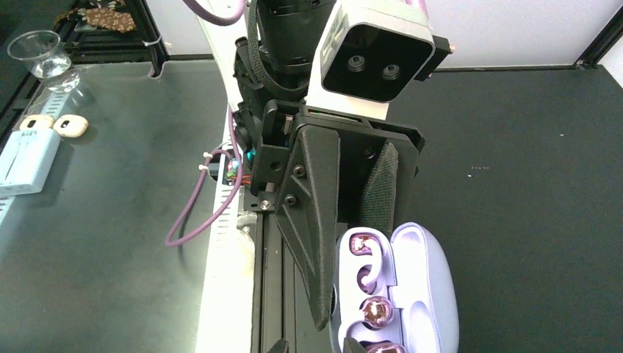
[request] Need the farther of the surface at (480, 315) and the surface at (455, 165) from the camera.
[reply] the surface at (455, 165)
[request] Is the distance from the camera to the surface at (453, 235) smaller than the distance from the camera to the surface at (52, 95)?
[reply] yes
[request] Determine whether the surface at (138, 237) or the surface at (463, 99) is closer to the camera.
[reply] the surface at (138, 237)
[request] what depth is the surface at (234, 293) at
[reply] approximately 17.3 in
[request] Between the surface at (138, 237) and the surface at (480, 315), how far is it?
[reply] approximately 20.0 in
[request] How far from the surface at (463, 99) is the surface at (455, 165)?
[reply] approximately 7.0 in
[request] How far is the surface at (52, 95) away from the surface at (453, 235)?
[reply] approximately 31.9 in
